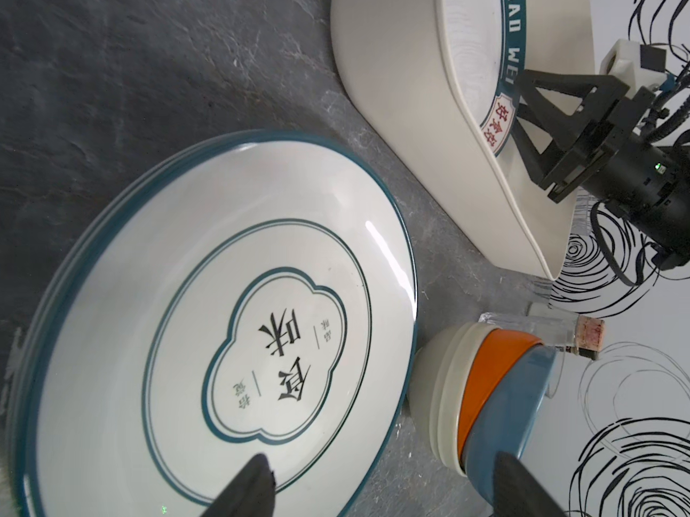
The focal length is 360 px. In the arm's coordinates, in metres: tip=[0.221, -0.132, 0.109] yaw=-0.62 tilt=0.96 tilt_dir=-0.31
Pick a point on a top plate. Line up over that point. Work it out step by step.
Top plate: at (219, 342)
Where the gripper would land: (198, 367)
Error right in the picture ~ 0.010 m
Error up in the picture ~ 0.007 m
Picture right, in the arm's axes = (cos(yaw), sin(yaw)) = (cos(-0.62), sin(-0.62)) = (0.814, -0.581)
Picture up, in the arm's axes = (-sin(yaw), cos(yaw)) = (0.581, 0.814)
Move = error right * picture right + error up * picture up = 0.010 * (0.814, -0.581) + 0.007 * (0.581, 0.814) = (0.012, 0.000) m
New position = tip + move = (0.221, -0.132) + (0.012, 0.000) = (0.233, -0.132) m
Length of the move = sqrt(0.012**2 + 0.000**2) = 0.012 m
Lined up before moving (within 0.02 m)? 0.012 < 0.02, so yes
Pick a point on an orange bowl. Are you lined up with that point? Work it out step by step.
Orange bowl: at (504, 346)
Where the gripper would land: (198, 367)
Error right in the picture ~ 0.186 m
Error up in the picture ~ -0.042 m, after correcting for the viewing angle (in raw pixels, the point is above the landing spot)
Picture right, in the arm's axes = (cos(yaw), sin(yaw)) = (cos(-0.62), sin(-0.62)) = (0.814, -0.581)
Picture up, in the arm's axes = (-sin(yaw), cos(yaw)) = (0.581, 0.814)
Move = error right * picture right + error up * picture up = 0.186 * (0.814, -0.581) + (-0.042) * (0.581, 0.814) = (0.127, -0.142) m
New position = tip + move = (0.221, -0.132) + (0.127, -0.142) = (0.348, -0.274) m
Length of the move = sqrt(0.127**2 + (-0.142)**2) = 0.191 m
Lined up (within 0.02 m)? 0.191 >= 0.02, so no
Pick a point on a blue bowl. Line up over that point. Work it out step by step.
Blue bowl: at (504, 424)
Where the gripper would land: (198, 367)
Error right in the picture ~ 0.147 m
Error up in the picture ~ -0.074 m
Picture right, in the arm's axes = (cos(yaw), sin(yaw)) = (cos(-0.62), sin(-0.62)) = (0.814, -0.581)
Picture up, in the arm's axes = (-sin(yaw), cos(yaw)) = (0.581, 0.814)
Move = error right * picture right + error up * picture up = 0.147 * (0.814, -0.581) + (-0.074) * (0.581, 0.814) = (0.077, -0.146) m
New position = tip + move = (0.221, -0.132) + (0.077, -0.146) = (0.298, -0.278) m
Length of the move = sqrt(0.077**2 + (-0.146)**2) = 0.165 m
Lined up before moving (within 0.02 m)? 0.165 >= 0.02, so no
